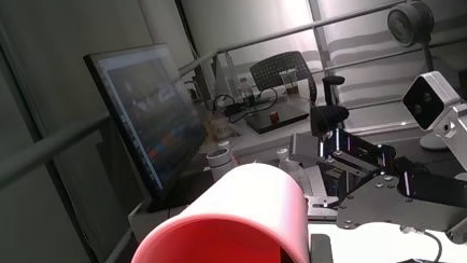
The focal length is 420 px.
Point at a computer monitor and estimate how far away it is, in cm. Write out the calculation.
Pixel: (141, 87)
Edges: (125, 51), (182, 170)
Size in pixels = sqrt((182 - 125)**2 + (170 - 51)**2) = 132 px
Physical size ~ 35.4 cm
Distance from the camera = focal length * physical size / size in pixels = 420 * 35.4 / 132 = 112.6 cm
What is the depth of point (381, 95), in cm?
323.2
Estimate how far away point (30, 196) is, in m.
1.144
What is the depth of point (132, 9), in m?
2.241
